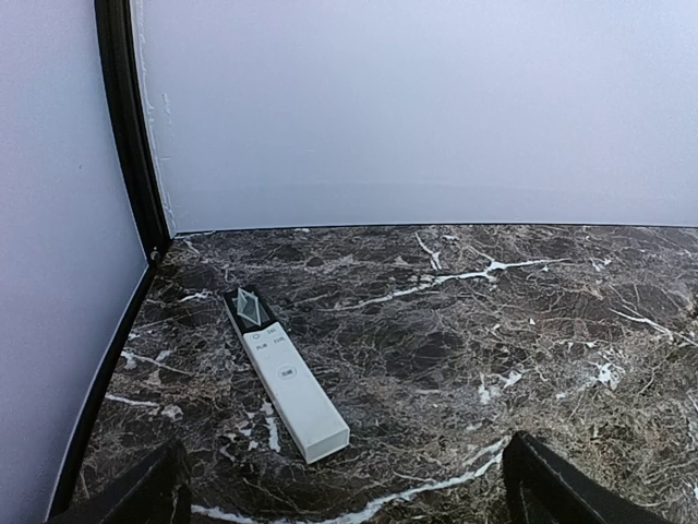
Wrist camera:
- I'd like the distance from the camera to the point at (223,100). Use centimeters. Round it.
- 37cm
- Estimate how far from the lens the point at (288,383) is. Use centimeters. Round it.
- 22cm
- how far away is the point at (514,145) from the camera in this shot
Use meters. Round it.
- 0.42m
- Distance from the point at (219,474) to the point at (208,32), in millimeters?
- 394mm
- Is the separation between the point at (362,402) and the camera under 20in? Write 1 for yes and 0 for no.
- 1
